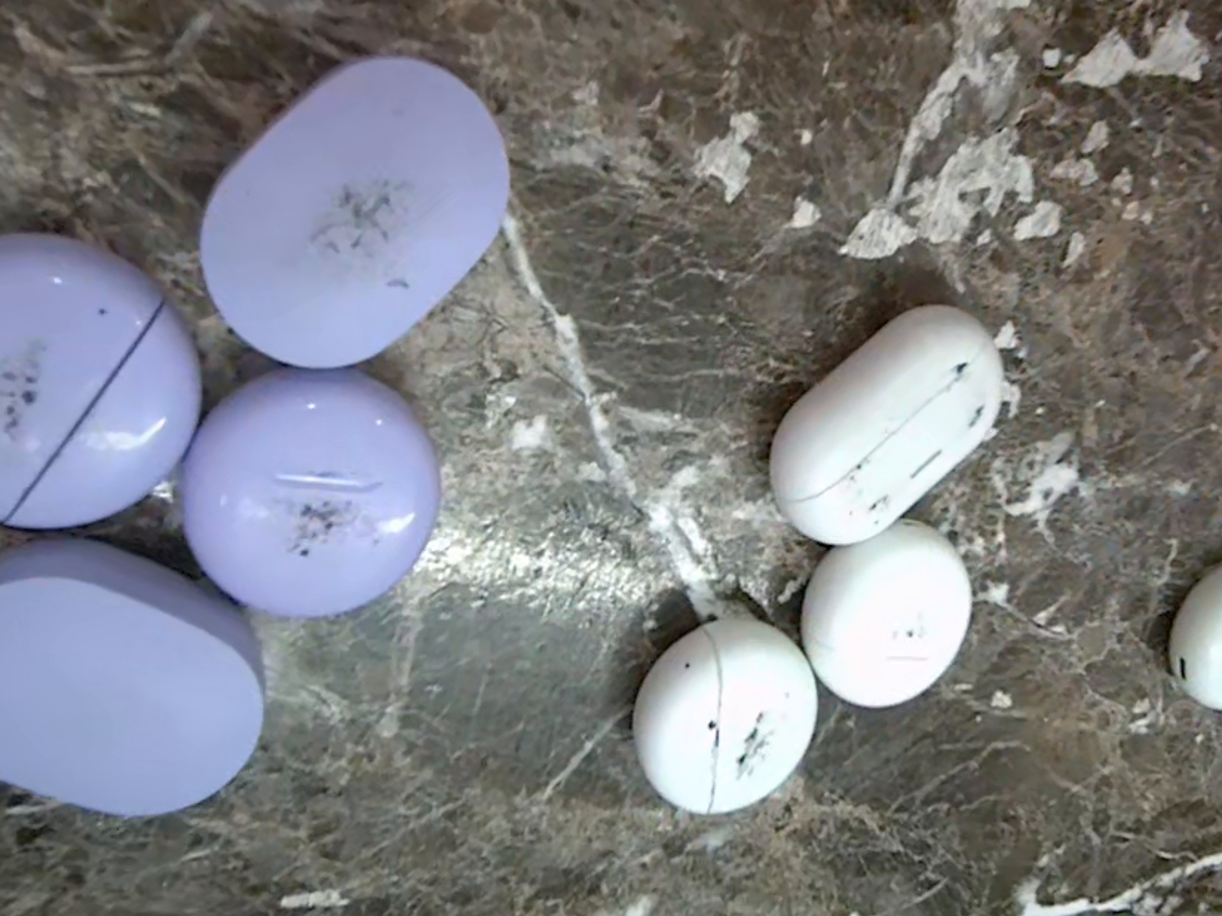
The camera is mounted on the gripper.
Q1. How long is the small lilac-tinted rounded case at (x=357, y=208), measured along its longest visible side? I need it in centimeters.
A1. 6 cm

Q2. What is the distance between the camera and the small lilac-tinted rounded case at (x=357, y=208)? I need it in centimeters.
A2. 18 cm

